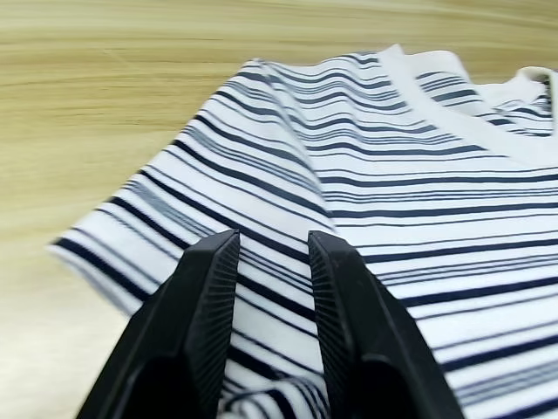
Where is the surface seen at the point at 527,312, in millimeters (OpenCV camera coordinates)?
(96, 35, 103)

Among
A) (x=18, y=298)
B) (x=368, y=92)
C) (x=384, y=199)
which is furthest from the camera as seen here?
(x=368, y=92)

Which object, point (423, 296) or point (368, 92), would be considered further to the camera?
point (368, 92)

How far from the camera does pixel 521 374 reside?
9.0 cm

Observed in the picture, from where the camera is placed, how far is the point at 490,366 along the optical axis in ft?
0.293

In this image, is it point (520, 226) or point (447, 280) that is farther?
point (520, 226)

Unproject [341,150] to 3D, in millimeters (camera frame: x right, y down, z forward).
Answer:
(31, -37, 134)

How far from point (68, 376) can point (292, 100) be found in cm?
15.1

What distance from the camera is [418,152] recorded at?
0.143 metres

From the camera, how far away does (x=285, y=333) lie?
8.6 cm

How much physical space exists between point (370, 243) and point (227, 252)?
0.059m

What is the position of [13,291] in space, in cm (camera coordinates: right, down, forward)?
(-8.2, 2.1, 8.0)

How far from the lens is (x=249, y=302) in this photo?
0.296ft

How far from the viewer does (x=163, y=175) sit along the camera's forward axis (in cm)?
11.1

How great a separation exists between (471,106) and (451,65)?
36 millimetres

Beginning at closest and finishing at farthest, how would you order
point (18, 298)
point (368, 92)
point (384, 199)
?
point (18, 298)
point (384, 199)
point (368, 92)

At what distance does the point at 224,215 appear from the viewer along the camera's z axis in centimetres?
10.6

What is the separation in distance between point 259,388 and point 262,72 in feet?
0.520

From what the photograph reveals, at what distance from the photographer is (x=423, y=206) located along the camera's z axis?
123mm

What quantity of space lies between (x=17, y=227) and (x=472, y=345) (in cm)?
16.2

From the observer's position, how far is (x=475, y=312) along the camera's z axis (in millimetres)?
98

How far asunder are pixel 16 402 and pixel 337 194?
12.5 cm

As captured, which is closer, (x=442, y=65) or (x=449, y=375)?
(x=449, y=375)
